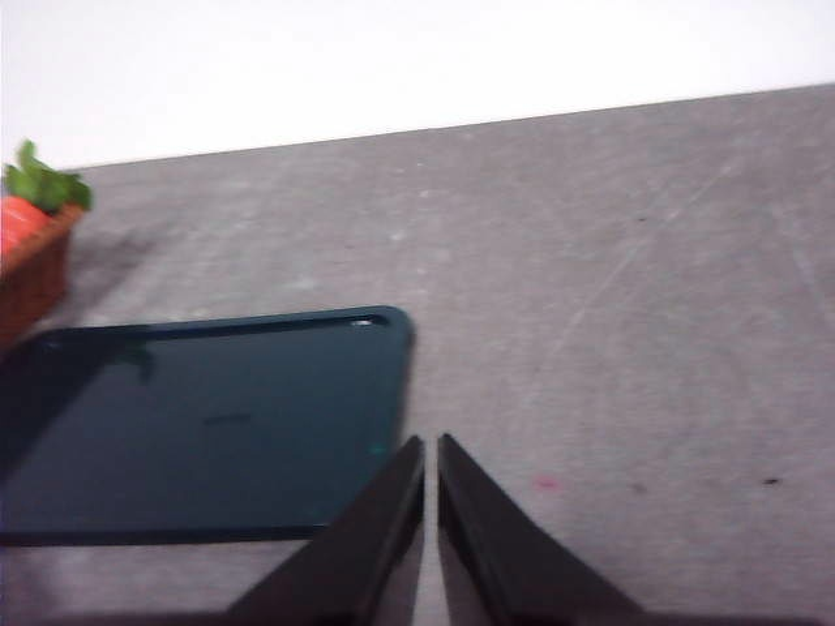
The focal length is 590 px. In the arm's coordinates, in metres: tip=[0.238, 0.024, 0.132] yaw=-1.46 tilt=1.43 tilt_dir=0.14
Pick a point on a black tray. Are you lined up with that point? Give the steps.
Black tray: pixel (225, 429)
Spot straight below the gripper: below the picture
Offset right in the picture ≈ -0.125 m
Offset up in the picture ≈ 0.143 m
Picture right, in the arm's axes = (cos(yaw), sin(yaw)) = (cos(-1.46), sin(-1.46)) = (0.111, -0.994)
Picture up, in the arm's axes = (-sin(yaw), cos(yaw)) = (0.994, 0.111)
Move = offset right * picture right + offset up * picture up = -0.125 * (0.111, -0.994) + 0.143 * (0.994, 0.111) = (0.128, 0.140) m
New position = tip + move = (0.238, 0.024) + (0.128, 0.140) = (0.366, 0.164) m
Distance to move = sqrt(0.128^2 + 0.140^2) = 0.190 m
Lined up (within 0.02 m)? 0.190 >= 0.02, so no
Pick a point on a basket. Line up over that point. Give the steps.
Basket: pixel (33, 268)
Spot straight below the gripper: below the picture
Offset right in the picture ≈ -0.277 m
Offset up in the picture ≈ 0.270 m
Picture right, in the arm's axes = (cos(yaw), sin(yaw)) = (cos(-1.46), sin(-1.46)) = (0.111, -0.994)
Picture up, in the arm's axes = (-sin(yaw), cos(yaw)) = (0.994, 0.111)
Move = offset right * picture right + offset up * picture up = -0.277 * (0.111, -0.994) + 0.270 * (0.994, 0.111) = (0.238, 0.305) m
New position = tip + move = (0.238, 0.024) + (0.238, 0.305) = (0.476, 0.329) m
Distance to move = sqrt(0.238^2 + 0.305^2) = 0.387 m
Lined up already (within 0.02 m)? 0.387 >= 0.02, so no
